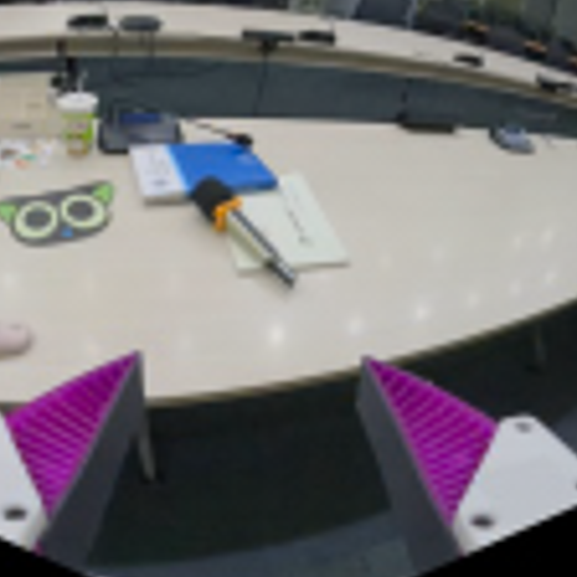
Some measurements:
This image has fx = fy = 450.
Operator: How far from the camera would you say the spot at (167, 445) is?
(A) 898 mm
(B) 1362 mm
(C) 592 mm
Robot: (B) 1362 mm
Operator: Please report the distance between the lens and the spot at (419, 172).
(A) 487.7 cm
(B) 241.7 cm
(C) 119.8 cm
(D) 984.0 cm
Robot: (C) 119.8 cm
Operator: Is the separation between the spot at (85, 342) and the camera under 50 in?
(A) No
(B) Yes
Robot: (B) Yes
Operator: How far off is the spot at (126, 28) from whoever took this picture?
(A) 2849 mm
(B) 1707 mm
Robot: (B) 1707 mm
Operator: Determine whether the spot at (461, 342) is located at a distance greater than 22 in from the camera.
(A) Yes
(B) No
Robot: (A) Yes
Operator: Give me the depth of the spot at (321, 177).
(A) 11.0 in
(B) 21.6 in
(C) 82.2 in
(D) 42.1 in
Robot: (D) 42.1 in
